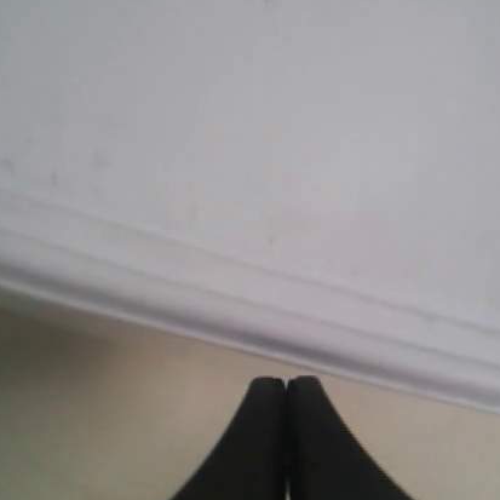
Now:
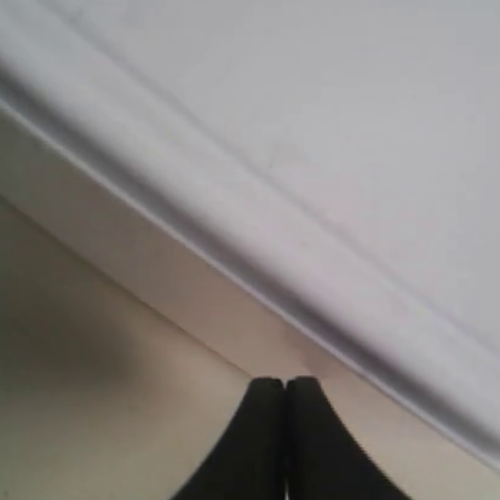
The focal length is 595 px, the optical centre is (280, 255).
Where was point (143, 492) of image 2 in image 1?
[204, 342]
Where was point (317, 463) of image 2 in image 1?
on the gripper
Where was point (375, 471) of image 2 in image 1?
on the gripper
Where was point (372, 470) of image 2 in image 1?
on the gripper
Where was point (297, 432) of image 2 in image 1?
on the gripper
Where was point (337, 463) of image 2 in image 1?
on the gripper
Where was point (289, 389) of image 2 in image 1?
on the gripper
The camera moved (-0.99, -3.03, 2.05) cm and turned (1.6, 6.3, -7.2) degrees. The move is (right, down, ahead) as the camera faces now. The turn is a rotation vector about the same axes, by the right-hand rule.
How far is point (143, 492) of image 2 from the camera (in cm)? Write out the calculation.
Match in image 1: (204, 342)
Lens distortion: small
Corrected for the turn = (204, 342) rotated by (-1.6, -6.3, 7.2) degrees = (124, 346)
Shift in y = 346 - 492 = -146 px
Pixels from centre = 346 - 255 = 91 px
Depth = (focal length · move down - pixels from centre · move ahead) / shift = (595 · (-3.03) - 91 · 2.05) / (-146) = (-1802.85 - 186.55) / (-146) = -1989.4 / (-146) = 13.6 cm
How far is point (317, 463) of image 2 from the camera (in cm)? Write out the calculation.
Match in image 1: it moves with the camera, so can't triangulate
Estimated depth ≈ 8.4 cm
